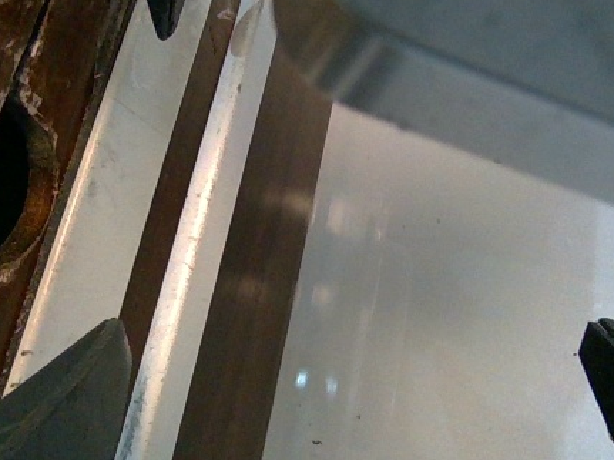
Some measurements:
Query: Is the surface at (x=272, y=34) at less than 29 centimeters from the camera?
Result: Yep.
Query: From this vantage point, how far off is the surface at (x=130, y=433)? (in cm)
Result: 11.6 centimeters.
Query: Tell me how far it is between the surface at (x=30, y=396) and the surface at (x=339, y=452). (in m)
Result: 0.211 meters.
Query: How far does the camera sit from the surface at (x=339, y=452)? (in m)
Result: 0.265 meters.
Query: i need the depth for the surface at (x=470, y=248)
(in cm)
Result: 27.8 centimeters.
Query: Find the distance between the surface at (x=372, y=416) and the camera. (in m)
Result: 0.266 meters.
